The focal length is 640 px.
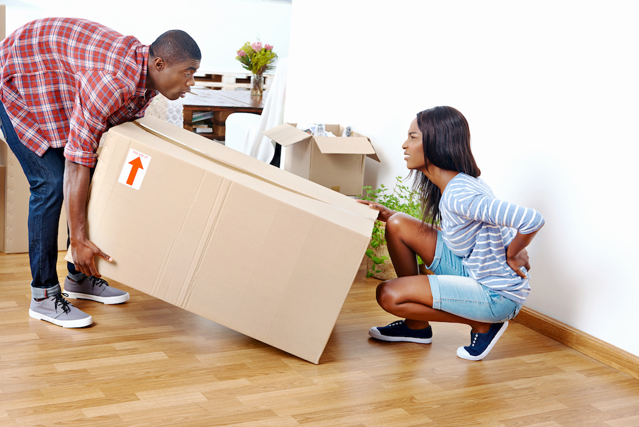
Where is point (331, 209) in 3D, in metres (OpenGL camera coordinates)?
(0.03, 0.01, -1.69)

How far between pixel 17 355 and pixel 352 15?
2152 millimetres

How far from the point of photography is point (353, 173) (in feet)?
9.08

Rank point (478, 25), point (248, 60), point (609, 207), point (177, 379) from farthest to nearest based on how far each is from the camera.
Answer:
point (248, 60)
point (478, 25)
point (609, 207)
point (177, 379)

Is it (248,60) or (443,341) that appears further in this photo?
(248,60)

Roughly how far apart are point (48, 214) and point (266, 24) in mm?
7418

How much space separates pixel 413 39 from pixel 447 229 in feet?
3.85

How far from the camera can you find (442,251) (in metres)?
1.86

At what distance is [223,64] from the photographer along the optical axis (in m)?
8.54

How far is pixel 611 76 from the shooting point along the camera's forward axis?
186 cm

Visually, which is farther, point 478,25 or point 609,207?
point 478,25

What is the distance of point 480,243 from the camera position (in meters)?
1.71

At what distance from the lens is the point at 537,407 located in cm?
158

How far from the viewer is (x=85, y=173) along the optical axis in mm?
1623

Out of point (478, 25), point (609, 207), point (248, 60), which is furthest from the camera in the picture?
point (248, 60)

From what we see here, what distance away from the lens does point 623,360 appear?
1.85m

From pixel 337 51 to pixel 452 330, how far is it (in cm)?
166

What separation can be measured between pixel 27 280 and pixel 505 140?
1.70 meters

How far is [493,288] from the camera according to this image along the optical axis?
5.65 ft

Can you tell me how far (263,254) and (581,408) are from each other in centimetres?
89

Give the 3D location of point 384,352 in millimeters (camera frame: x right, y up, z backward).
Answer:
(187, -402, -1838)

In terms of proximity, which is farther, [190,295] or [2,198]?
[2,198]

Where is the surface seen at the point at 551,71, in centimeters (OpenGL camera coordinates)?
(74, 45, -203)
